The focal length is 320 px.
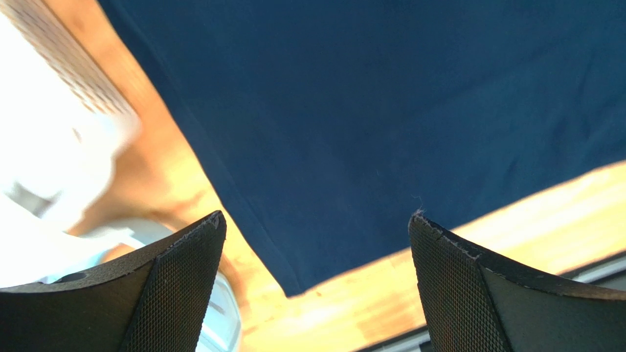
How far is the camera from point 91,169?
0.738 ft

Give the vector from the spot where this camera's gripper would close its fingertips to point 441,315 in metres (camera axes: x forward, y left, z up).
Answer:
(-0.041, -0.043, -0.028)

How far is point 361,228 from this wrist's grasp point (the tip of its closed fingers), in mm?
177

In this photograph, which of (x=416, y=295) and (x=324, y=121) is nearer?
(x=324, y=121)

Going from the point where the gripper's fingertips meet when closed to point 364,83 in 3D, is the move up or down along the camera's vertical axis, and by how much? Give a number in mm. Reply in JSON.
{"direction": "up", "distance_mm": 101}

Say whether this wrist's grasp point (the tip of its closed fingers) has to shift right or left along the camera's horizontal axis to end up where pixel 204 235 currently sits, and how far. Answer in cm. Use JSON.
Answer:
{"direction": "left", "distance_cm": 4.3}

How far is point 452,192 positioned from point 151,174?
0.298m

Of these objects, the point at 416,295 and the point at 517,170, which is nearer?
the point at 517,170

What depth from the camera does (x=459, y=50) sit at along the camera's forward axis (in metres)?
0.255

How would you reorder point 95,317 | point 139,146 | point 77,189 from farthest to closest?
1. point 139,146
2. point 77,189
3. point 95,317

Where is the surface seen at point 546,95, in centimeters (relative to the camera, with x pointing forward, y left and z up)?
(25.8, -18.8, 6.9)

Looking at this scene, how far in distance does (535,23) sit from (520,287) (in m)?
0.259

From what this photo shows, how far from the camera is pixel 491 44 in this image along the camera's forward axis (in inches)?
9.88

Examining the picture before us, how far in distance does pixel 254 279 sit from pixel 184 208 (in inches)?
4.28

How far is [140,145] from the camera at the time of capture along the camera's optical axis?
315 millimetres

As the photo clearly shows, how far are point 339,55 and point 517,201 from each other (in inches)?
8.23

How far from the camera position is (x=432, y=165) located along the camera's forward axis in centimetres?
28.8

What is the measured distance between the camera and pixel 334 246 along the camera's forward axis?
12.89 inches

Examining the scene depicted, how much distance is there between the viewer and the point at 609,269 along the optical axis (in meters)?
0.302

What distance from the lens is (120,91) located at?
0.299m

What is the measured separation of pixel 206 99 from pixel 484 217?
11.15 inches

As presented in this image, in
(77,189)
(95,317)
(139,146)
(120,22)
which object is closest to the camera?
(95,317)

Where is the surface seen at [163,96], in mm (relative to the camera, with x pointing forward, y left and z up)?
(296, 144, 78)

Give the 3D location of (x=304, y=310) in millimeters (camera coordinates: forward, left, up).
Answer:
(360, 14, -149)

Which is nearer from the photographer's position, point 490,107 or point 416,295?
point 490,107

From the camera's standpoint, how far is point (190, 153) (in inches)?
12.28

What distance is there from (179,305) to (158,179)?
25.8cm
